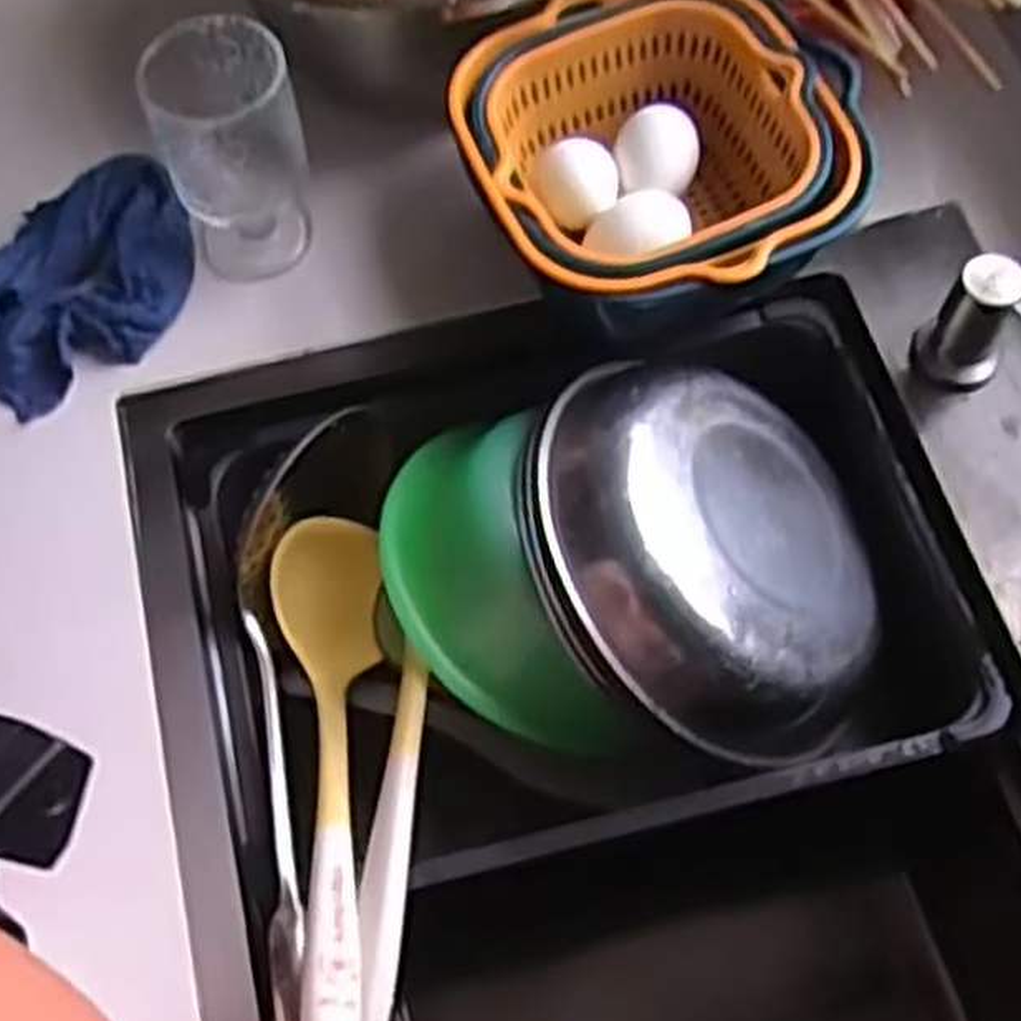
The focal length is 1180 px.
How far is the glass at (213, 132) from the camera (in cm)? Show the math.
Edges: (199, 15), (265, 279)
Actual span ≈ 13.7 cm
Span in the image = √((265 − 199)² + (279 − 15)²) = 272 px
Distance = focal length × actual span / span in the image = 1180 × 13.7 / 272 = 59.4 cm
